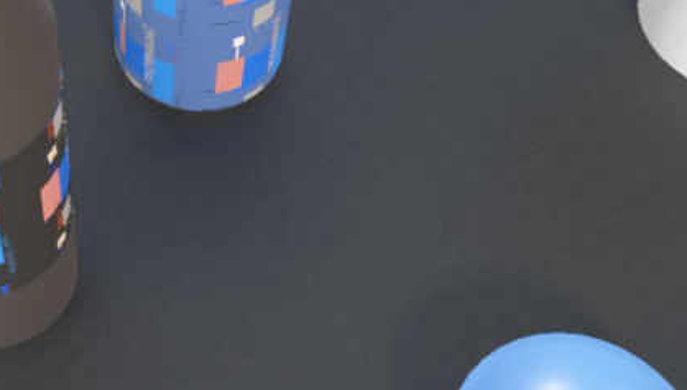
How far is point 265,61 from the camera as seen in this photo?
1.598ft

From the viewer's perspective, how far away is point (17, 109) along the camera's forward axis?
33.2 centimetres

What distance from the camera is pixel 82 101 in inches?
19.49

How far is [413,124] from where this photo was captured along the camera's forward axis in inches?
20.06

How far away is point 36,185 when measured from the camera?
36.8 cm

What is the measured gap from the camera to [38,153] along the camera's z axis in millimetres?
357
